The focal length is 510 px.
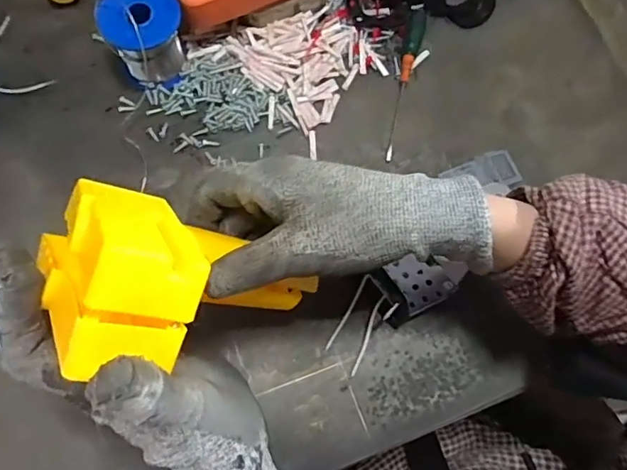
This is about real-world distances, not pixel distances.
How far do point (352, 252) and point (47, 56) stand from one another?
35.4cm

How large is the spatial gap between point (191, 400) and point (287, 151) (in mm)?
251

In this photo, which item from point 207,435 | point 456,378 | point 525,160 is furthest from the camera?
point 525,160

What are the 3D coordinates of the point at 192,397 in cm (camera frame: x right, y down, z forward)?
(-5.2, 7.0, 22.5)

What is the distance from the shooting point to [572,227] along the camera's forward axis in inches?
9.77

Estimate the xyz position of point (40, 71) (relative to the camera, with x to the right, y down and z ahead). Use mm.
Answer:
(-235, -142, 442)

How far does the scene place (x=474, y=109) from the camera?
0.441m

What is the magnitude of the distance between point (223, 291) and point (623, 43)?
1.437 feet

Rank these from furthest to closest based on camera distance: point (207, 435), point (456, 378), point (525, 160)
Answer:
point (525, 160), point (456, 378), point (207, 435)

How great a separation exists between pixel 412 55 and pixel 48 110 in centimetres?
31.7

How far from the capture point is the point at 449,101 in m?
0.443

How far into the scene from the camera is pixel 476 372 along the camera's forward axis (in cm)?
37.6

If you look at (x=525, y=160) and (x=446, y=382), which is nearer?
(x=446, y=382)

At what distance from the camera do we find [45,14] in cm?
45.7

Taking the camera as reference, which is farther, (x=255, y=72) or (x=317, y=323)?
(x=255, y=72)

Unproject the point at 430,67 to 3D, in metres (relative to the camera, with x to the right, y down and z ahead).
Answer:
(0.106, -0.151, 0.455)

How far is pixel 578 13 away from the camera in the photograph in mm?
470

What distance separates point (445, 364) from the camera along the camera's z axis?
37.8cm

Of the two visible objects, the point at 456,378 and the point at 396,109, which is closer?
the point at 456,378

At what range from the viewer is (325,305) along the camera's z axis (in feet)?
1.291

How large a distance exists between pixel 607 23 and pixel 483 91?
0.145 meters

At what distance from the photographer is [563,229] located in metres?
0.248

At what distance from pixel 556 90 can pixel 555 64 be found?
2.5cm
